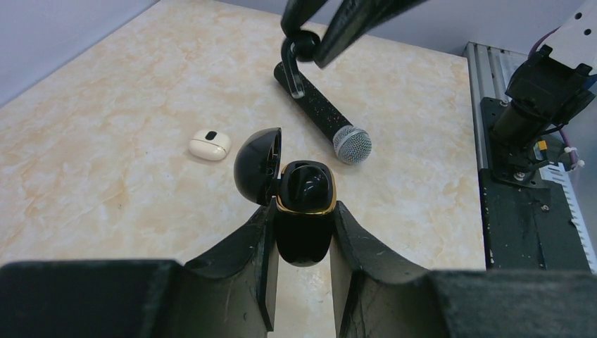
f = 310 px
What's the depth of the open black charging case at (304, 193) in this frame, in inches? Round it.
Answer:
4 inches.
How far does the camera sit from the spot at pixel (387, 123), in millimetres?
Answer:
499 millimetres.
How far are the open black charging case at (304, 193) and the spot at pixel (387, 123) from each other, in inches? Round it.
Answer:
17 inches.
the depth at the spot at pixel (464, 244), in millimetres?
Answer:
372 millimetres.
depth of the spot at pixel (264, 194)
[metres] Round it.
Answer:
0.11 metres.
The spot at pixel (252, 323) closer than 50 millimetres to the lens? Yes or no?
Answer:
No.
